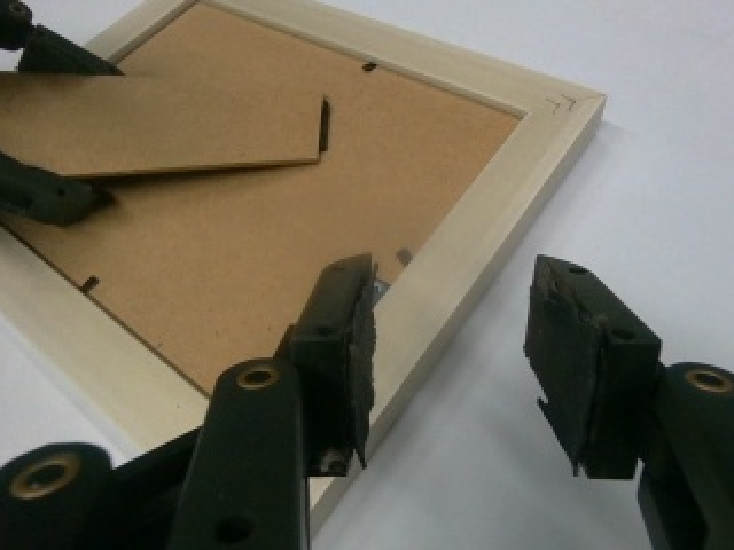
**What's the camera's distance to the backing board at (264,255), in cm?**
18.5

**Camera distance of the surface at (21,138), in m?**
0.202

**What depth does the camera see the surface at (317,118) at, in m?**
0.210

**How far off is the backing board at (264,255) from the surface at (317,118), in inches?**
2.6

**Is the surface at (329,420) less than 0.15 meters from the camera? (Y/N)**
Y.

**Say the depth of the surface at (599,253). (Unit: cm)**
17.6

